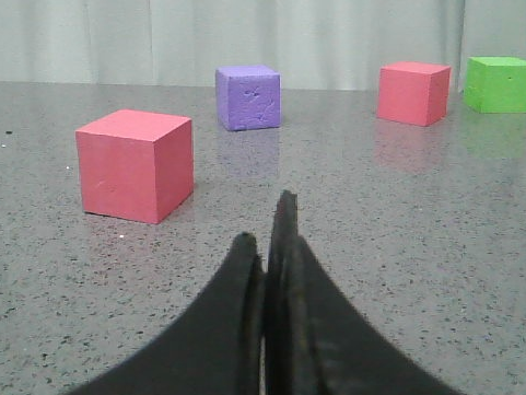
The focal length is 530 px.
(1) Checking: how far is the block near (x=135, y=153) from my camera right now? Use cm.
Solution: 35.8 cm
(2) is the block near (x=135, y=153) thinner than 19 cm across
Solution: yes
